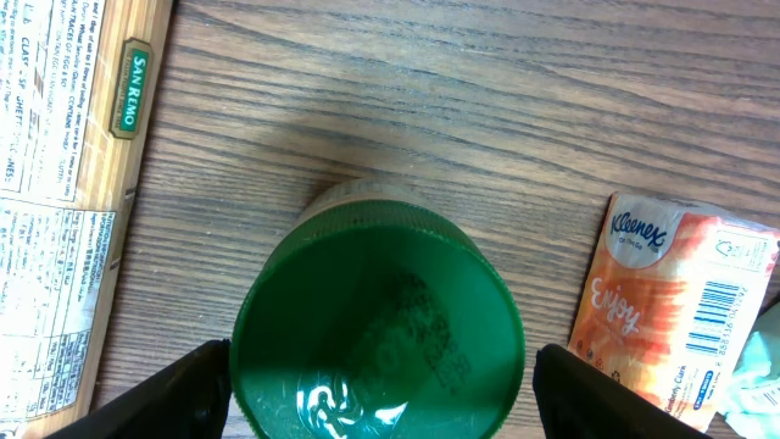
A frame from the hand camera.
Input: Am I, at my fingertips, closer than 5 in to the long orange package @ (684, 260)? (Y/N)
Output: Y
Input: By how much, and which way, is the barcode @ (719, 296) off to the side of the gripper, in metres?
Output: 0.104 m to the right or so.
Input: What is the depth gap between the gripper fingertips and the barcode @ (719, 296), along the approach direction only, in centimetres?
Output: Close to 3.0 cm.
